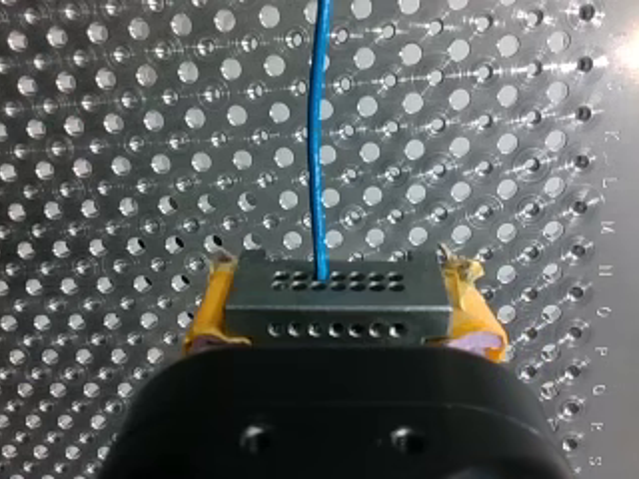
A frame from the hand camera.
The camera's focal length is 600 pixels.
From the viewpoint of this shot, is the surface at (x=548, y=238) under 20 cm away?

no

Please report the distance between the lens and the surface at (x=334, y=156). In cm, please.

Estimated at 28.4 cm.

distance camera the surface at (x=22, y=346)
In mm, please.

The surface at (x=22, y=346) sits about 332 mm away.

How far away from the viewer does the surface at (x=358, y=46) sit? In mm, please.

It's 269 mm away.

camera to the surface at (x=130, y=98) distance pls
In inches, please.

It's 11.3 in away.

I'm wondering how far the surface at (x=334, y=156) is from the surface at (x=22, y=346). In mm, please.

They're about 200 mm apart.

